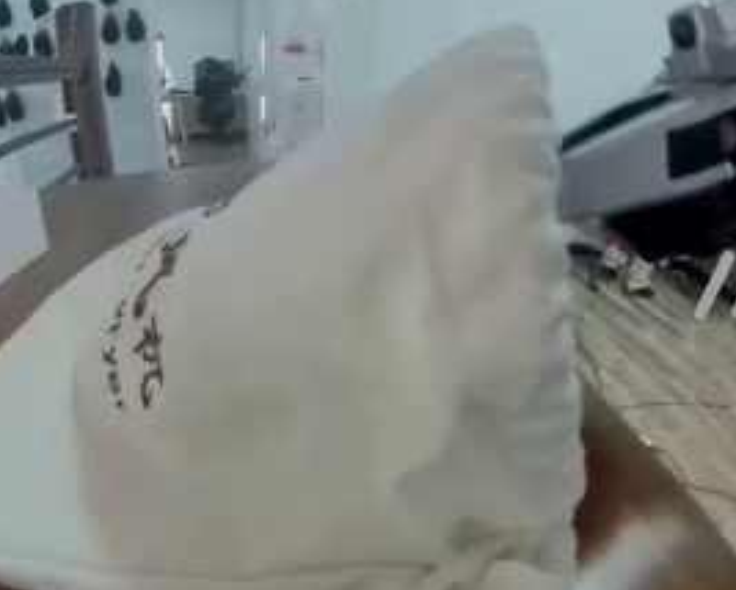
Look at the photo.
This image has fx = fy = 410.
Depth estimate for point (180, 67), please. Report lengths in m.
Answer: Approximately 5.530 metres
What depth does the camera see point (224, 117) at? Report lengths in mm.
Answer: Approximately 5800 millimetres
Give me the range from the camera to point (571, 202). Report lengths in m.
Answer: Approximately 0.155 metres
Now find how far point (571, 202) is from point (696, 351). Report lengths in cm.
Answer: Approximately 232.5 centimetres
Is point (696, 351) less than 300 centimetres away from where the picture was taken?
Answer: Yes
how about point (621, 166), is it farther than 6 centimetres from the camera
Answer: Yes
